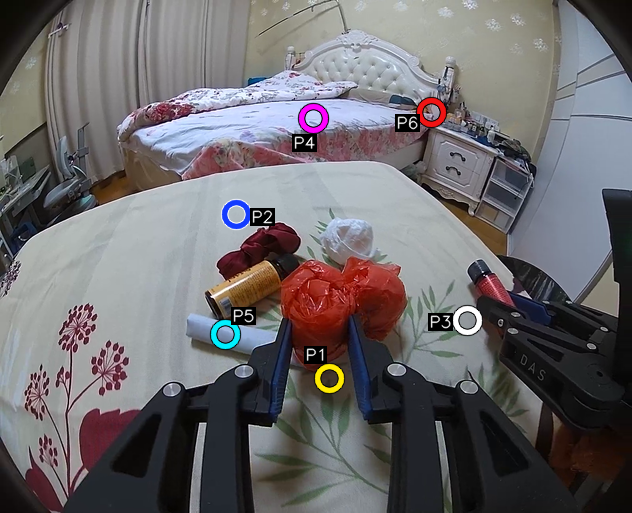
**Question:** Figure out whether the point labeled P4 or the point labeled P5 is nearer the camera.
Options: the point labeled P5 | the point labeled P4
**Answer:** the point labeled P5

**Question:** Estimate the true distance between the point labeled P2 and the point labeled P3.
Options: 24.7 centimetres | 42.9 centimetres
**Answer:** 24.7 centimetres

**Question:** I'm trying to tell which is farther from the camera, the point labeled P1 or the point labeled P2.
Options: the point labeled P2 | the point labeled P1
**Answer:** the point labeled P2

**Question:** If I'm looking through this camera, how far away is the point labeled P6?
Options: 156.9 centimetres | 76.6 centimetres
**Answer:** 156.9 centimetres

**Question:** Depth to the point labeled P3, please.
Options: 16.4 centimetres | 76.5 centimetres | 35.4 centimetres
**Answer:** 16.4 centimetres

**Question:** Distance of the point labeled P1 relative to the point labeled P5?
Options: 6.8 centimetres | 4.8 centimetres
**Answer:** 6.8 centimetres

